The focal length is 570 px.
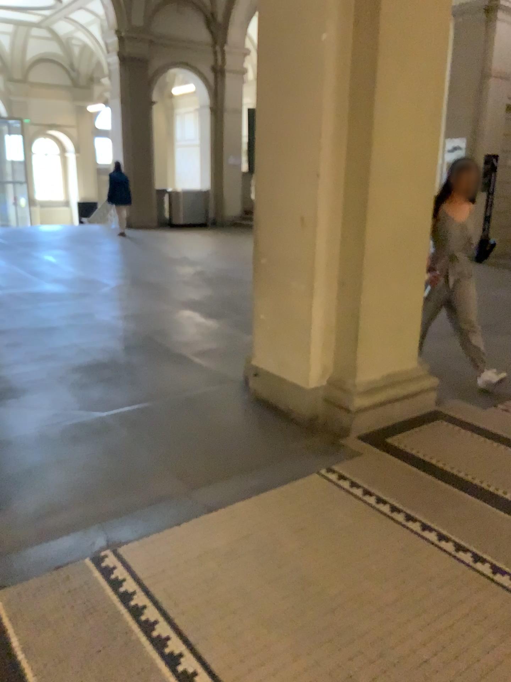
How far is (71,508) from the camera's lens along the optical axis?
243 cm

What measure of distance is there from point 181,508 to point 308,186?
174cm

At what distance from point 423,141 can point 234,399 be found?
1.90m

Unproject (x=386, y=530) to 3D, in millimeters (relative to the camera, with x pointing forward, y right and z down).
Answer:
(2307, 522, 770)

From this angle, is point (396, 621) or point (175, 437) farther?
point (175, 437)

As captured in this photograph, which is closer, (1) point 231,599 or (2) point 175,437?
(1) point 231,599

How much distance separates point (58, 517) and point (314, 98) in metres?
2.32

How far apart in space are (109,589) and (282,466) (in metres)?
1.12

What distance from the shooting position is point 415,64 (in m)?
2.92

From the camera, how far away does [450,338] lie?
4789mm

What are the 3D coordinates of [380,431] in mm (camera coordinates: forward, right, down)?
(3219, 698, 521)

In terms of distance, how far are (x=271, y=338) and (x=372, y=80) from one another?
60.2 inches

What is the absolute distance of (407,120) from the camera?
2.98 m

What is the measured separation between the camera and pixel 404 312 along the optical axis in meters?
3.32

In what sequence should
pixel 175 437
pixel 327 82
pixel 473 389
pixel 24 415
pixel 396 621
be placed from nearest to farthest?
pixel 396 621, pixel 327 82, pixel 175 437, pixel 24 415, pixel 473 389

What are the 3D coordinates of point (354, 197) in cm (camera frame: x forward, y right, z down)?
(306, 52, -76)

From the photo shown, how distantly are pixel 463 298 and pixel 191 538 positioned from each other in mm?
2622

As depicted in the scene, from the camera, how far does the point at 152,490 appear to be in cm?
259

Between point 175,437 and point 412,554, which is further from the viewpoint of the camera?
point 175,437

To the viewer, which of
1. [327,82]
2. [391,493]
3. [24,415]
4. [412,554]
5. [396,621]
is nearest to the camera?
[396,621]

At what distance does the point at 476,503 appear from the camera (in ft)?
8.22

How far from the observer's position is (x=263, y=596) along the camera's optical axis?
192 cm

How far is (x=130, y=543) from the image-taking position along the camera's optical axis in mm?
2195
